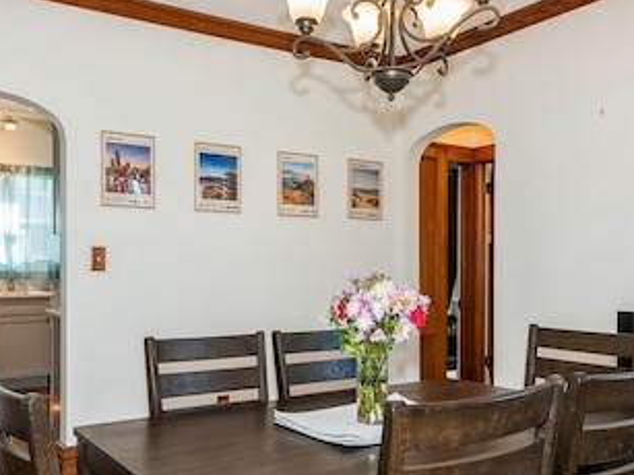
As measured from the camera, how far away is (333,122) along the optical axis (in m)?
4.55

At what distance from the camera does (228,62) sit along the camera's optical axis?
4.11 m

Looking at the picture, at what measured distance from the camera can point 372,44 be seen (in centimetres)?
250

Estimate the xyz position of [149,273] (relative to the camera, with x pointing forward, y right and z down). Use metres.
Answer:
(3.75, -0.99, 0.22)

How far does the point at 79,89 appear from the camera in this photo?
358 centimetres

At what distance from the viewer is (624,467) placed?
1.54 m

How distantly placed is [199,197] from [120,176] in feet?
1.65

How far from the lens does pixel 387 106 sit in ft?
15.8

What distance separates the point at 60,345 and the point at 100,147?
1.14 metres

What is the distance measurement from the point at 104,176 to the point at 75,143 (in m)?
0.23

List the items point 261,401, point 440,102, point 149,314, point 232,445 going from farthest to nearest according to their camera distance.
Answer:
point 440,102 > point 149,314 > point 261,401 > point 232,445

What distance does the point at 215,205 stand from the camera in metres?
4.02

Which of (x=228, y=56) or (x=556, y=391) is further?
(x=228, y=56)

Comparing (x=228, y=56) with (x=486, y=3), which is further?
(x=228, y=56)

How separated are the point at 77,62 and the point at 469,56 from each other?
2.47 m

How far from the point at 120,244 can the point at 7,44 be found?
120 centimetres

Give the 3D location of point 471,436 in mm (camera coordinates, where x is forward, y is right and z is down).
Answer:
(1188, 281, 366)

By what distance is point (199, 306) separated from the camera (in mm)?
3926

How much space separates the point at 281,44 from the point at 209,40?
19.9 inches

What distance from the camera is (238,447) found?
1.73m

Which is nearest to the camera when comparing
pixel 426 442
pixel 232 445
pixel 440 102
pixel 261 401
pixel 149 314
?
pixel 426 442

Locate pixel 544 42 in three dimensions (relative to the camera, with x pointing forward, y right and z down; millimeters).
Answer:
(3981, 1324, -1140)
